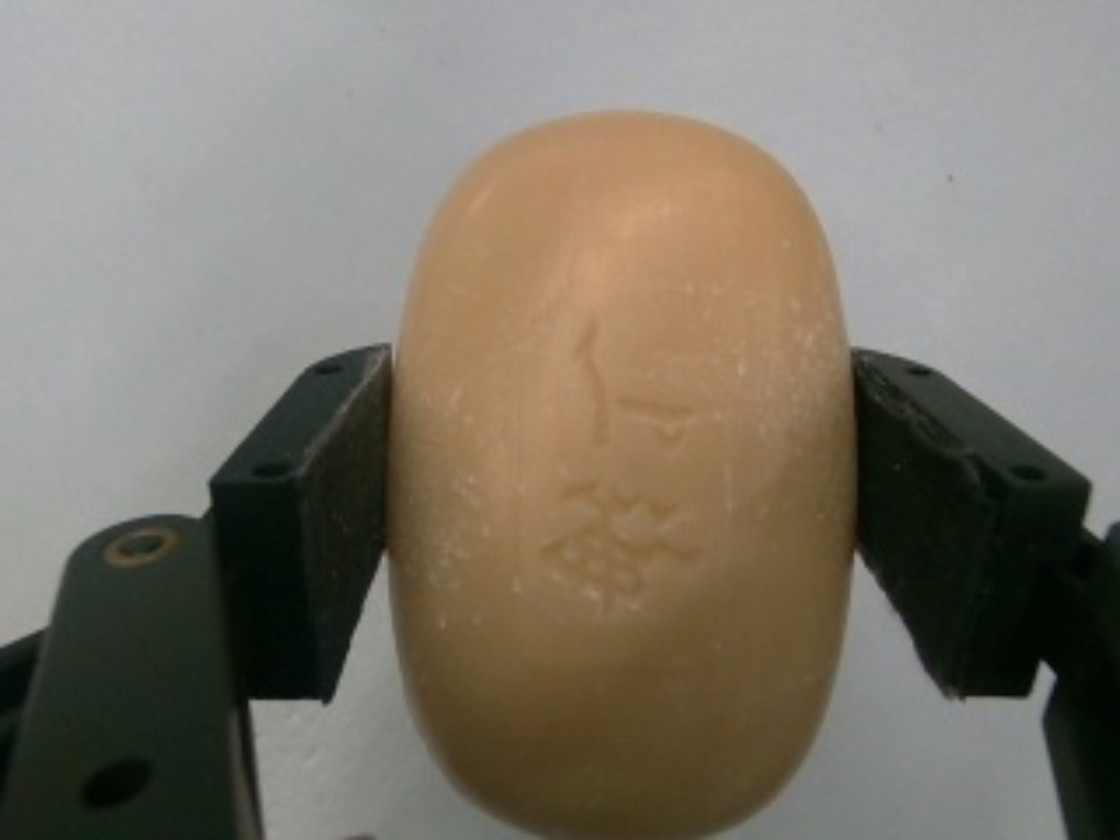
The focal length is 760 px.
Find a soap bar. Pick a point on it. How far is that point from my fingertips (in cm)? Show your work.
Where the fingertips would meet: at (600, 387), depth: about 10.8 cm
Soap bar: at (621, 484), depth: about 7.8 cm
Forward = object depth - fingertip depth = 7.8 - 10.8 = -3.0 cm
Right of the fingertips: about 0.1 cm
Down from the fingertips: about 1.1 cm
Straight-line distance = sqrt(forward^2 + right^2 + down^2) = sqrt((-3.0)^2 + 0.1^2 + 1.1^2) = 3.2 cm
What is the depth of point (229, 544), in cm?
7.2
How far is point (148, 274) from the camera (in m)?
0.181
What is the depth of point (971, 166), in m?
0.179
